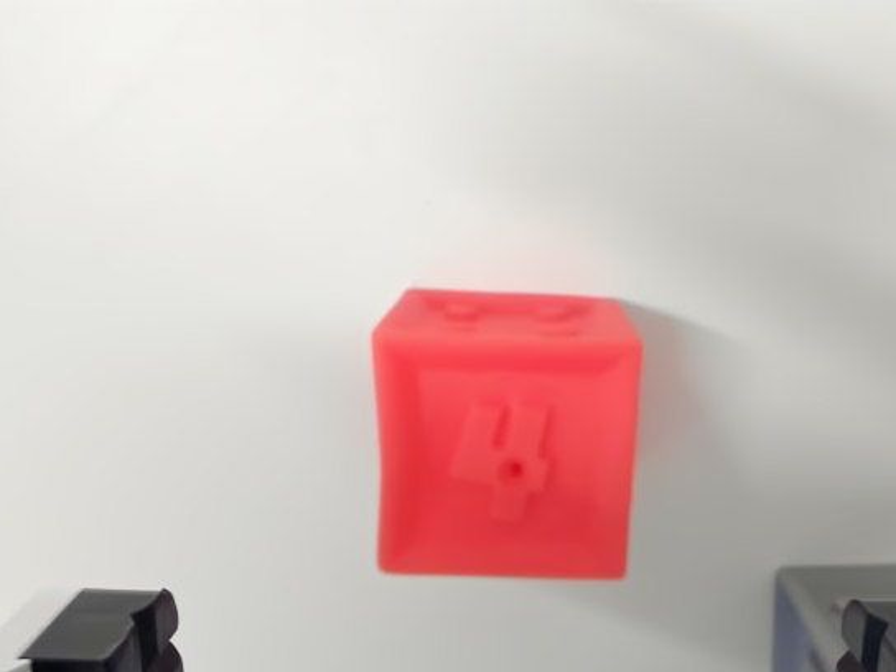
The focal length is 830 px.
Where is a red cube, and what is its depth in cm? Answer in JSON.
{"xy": [508, 391], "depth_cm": 17.0}
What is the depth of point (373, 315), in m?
0.214
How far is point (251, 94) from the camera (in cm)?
19.9
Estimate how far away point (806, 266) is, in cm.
21.0
